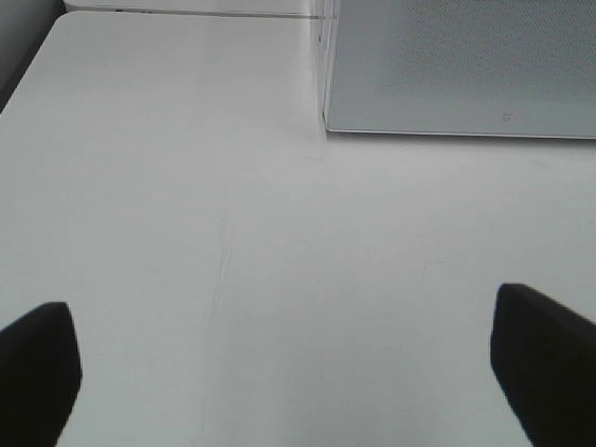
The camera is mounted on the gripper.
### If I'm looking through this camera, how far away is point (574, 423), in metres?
0.096 m

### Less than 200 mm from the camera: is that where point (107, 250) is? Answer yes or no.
no

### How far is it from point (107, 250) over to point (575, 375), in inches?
15.9 in

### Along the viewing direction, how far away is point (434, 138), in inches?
21.1 in

